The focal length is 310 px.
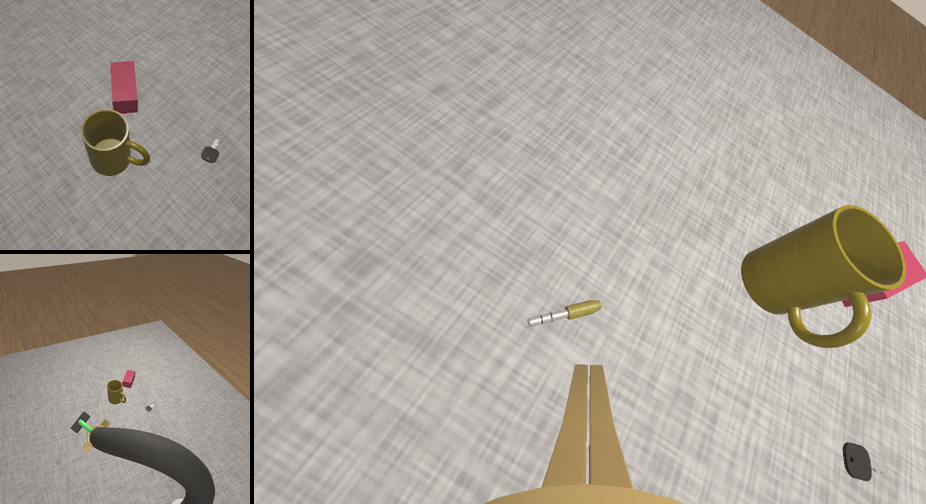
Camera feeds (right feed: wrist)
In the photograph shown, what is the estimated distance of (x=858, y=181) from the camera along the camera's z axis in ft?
1.413

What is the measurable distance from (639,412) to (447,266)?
178mm

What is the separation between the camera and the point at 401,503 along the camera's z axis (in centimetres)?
17.0

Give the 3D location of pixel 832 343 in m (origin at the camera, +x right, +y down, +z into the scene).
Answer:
(0.185, 0.070, 0.234)

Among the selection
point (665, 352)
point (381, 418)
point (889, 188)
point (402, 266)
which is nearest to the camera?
point (381, 418)

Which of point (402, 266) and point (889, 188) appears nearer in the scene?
point (402, 266)

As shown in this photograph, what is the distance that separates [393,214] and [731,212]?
31.9 centimetres

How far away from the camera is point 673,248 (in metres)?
0.291

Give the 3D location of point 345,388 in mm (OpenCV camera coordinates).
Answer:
(-145, 81, 181)

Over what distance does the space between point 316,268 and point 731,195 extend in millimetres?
374

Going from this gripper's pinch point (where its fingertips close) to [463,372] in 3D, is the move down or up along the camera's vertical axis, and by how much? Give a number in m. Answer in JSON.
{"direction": "down", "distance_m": 0.029}

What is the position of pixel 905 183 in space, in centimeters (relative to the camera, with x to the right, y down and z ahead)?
(48.2, -10.5, 46.8)

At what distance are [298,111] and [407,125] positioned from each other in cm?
7.3

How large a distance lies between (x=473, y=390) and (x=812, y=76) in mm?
668

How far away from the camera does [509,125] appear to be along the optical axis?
11.37 inches

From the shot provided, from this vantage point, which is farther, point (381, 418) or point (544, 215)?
point (544, 215)

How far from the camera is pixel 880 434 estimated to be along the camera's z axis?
0.922 ft

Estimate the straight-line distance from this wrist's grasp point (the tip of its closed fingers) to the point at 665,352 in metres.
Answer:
0.138

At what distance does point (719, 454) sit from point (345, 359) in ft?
0.871

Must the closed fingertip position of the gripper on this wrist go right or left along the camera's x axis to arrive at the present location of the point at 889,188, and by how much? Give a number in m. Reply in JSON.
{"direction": "right", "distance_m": 0.439}

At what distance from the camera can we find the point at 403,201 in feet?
0.763

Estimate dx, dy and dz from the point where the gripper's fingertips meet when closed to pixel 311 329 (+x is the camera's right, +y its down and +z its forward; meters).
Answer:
(-0.169, -0.003, 0.056)

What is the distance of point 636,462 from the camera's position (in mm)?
213

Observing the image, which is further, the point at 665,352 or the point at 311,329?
the point at 665,352

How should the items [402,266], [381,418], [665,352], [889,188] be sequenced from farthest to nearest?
[889,188] → [665,352] → [402,266] → [381,418]

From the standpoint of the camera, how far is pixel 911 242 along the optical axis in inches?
16.22

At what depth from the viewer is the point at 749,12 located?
1.741 ft
